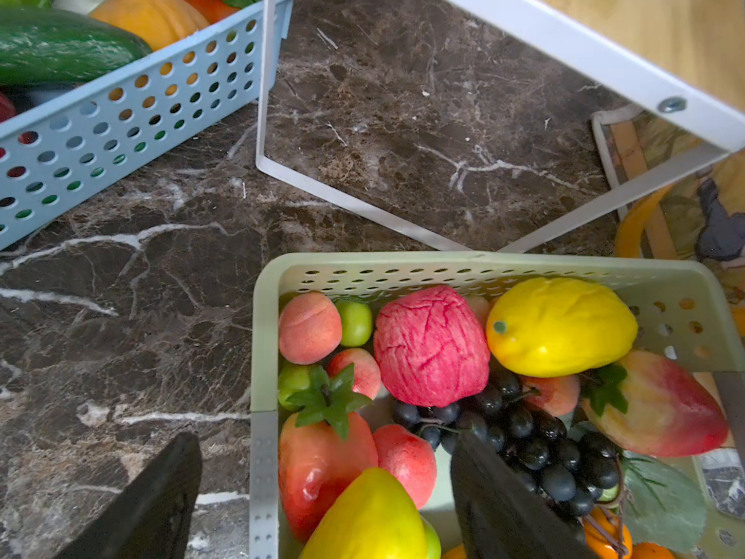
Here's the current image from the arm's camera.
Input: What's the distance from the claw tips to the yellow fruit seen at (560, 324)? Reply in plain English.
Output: The separation between the fingertips and the yellow fruit seen at (560, 324) measures 14.0 cm.
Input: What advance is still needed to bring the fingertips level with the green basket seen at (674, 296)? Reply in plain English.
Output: The forward offset of the green basket seen at (674, 296) from the gripper's fingertips along the gripper's pointing direction is 12.8 cm.
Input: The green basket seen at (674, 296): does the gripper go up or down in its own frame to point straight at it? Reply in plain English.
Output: In the gripper frame, pointing straight at the green basket seen at (674, 296) requires the gripper to move down.
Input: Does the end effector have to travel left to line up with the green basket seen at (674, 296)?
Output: no
